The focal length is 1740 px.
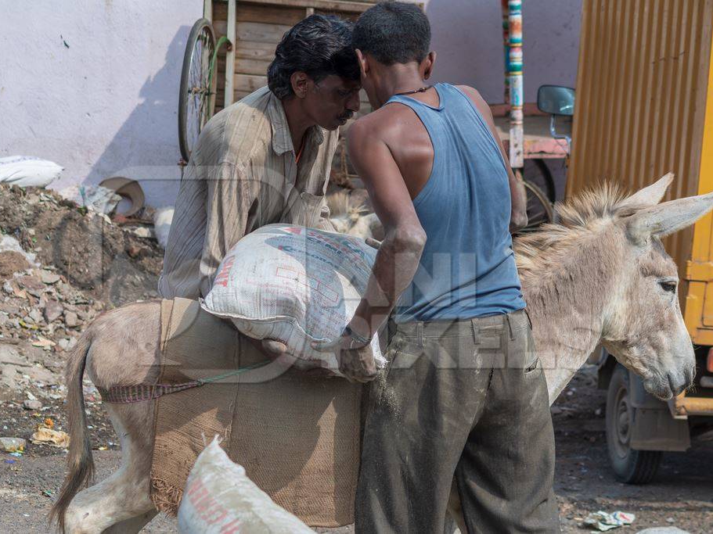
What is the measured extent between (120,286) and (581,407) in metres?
4.16

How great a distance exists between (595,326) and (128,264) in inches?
388

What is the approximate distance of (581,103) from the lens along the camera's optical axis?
498 inches

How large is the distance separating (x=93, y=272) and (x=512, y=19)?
4403 millimetres

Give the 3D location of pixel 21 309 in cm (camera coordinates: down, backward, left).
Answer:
(33, -1351, 260)

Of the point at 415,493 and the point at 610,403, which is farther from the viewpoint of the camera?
the point at 610,403

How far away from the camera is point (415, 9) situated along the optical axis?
15.5 feet

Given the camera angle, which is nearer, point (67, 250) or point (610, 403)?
point (610, 403)

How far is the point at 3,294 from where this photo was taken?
13676 millimetres

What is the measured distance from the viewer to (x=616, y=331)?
6025 millimetres

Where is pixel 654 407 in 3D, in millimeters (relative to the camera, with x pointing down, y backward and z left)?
(773, -9587, -1637)

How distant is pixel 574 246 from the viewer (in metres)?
5.96

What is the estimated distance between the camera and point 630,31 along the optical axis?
1116 cm

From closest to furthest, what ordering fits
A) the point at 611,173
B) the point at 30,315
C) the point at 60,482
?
the point at 60,482 → the point at 611,173 → the point at 30,315

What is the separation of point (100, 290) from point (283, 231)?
943 centimetres

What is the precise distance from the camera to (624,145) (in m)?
11.0

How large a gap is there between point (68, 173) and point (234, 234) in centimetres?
1176

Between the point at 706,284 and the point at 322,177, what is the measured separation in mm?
3302

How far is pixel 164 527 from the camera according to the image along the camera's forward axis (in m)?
8.61

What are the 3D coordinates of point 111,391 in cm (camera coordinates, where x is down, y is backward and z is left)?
(40, -557, 78)

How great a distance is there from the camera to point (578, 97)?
12.7 metres

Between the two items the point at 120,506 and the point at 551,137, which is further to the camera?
the point at 551,137

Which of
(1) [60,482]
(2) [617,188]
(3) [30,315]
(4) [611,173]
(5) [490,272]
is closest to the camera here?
(5) [490,272]
